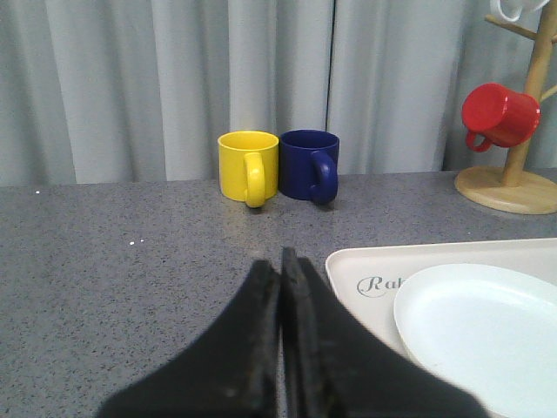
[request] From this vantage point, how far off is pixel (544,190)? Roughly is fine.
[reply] 63 cm or so.
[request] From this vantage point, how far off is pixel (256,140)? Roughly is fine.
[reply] 65 cm or so.
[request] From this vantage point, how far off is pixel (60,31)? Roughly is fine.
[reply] 58 cm or so.
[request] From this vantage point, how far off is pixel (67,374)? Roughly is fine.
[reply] 34 cm or so.
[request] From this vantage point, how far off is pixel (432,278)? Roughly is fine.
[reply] 43 cm or so.
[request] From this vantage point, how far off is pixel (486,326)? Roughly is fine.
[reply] 39 cm or so.
